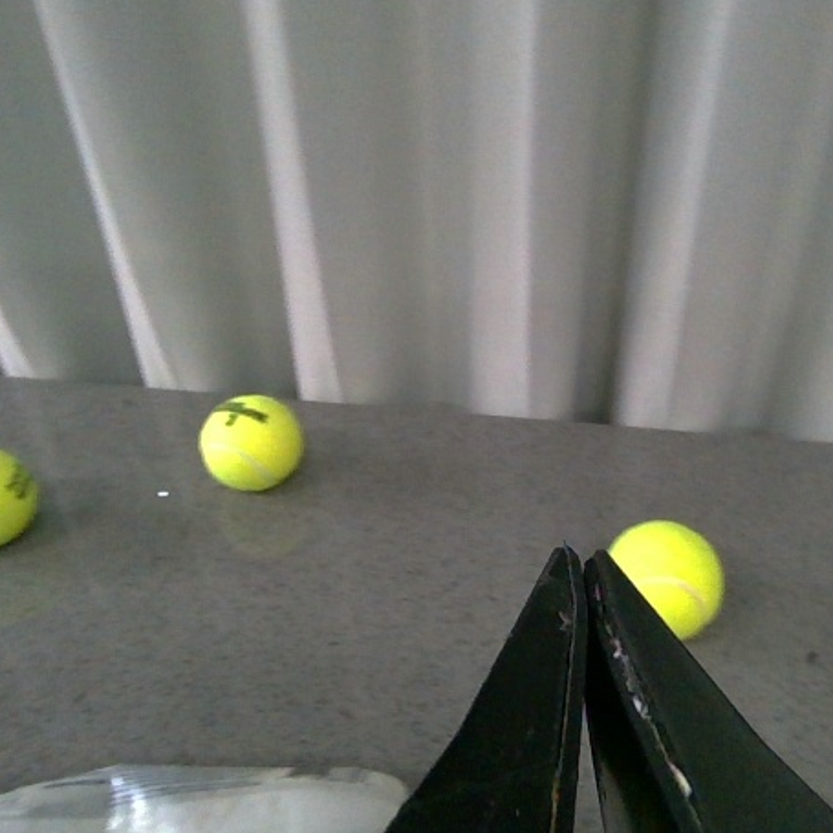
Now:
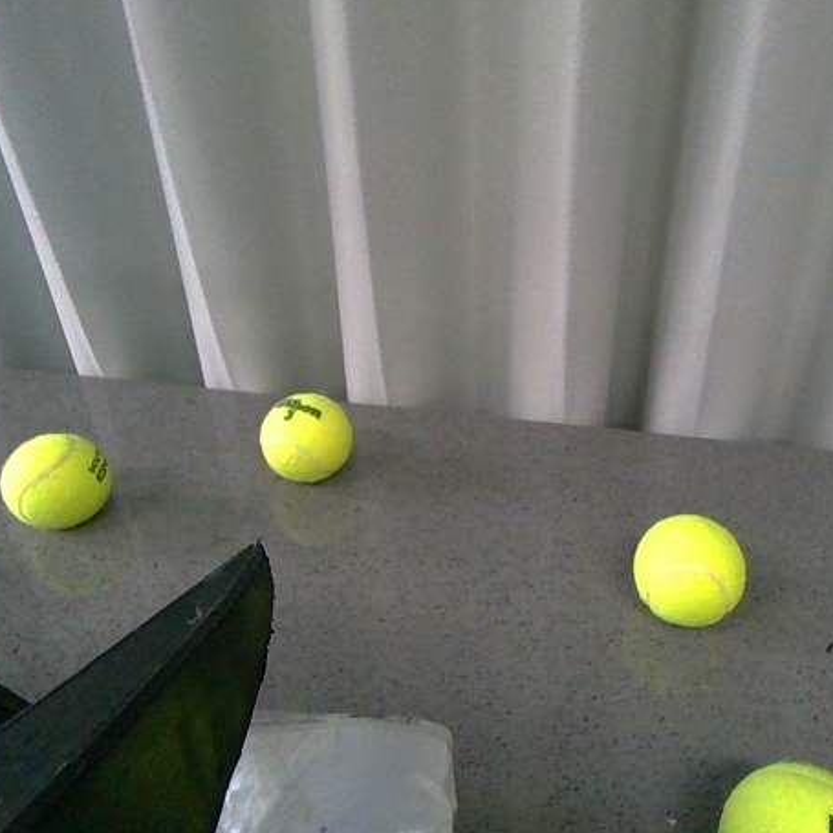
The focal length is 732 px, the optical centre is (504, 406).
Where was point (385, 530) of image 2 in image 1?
[338, 541]
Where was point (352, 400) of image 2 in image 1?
[304, 397]
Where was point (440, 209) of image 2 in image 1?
[391, 193]
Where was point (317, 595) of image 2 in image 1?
[264, 618]
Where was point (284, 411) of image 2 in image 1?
[226, 415]
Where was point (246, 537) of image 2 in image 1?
[186, 554]
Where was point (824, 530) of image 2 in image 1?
[802, 527]
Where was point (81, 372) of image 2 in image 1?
[8, 373]
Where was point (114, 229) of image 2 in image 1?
[37, 219]
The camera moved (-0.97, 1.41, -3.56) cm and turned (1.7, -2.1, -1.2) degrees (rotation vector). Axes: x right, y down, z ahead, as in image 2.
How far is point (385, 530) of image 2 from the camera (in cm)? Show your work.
In image 1: (338, 541)
Lens distortion: small
Without the rotation = (338, 541) rotated by (-1.7, 2.1, 1.2) degrees = (362, 559)
Parallax in y = 559 - 530 = 29 px
Pixels from centre = 559 - 406 = 153 px
Depth = (focal length * move down - pixels from centre * move ahead) / parallax = (732 * 1.41 - 153 * (-3.56)) / 29 = (1032.12 - (-544.68)) / 29 = 1576.8 / 29 = 54.4 cm
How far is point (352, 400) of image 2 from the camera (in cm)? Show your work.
In image 1: (304, 397)
Lens distortion: small
Without the rotation = (304, 397) rotated by (-1.7, 2.1, 1.2) degrees = (333, 415)
Parallax in x = 333 - 352 = -19 px
Pixels from centre = 333 - 504 = -171 px
Depth = (focal length * move right - pixels from centre * move ahead) / parallax = (732 * (-0.97) - (-171) * (-3.56)) / (-19) = (-710.04 - 608.76) / (-19) = -1318.8 / (-19) = 69.4 cm
